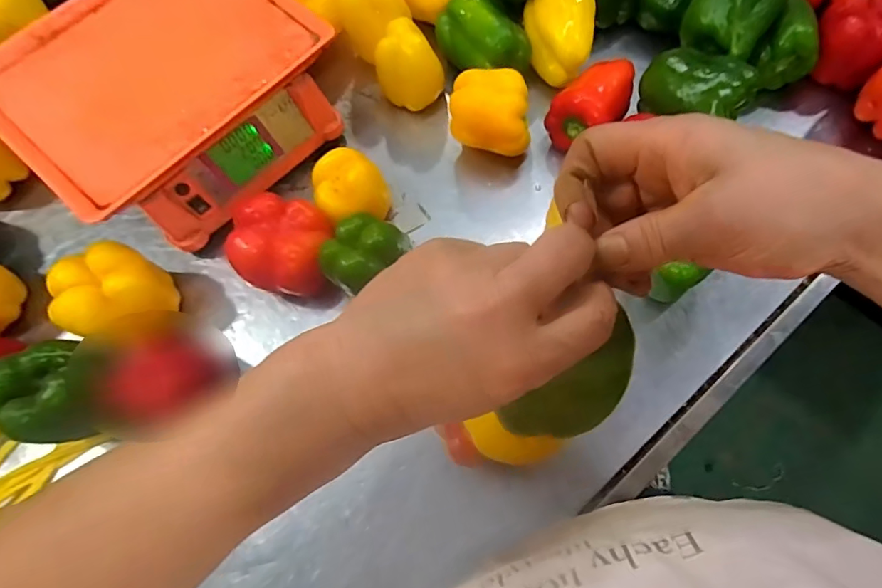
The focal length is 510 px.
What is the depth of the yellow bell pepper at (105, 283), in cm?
51.1
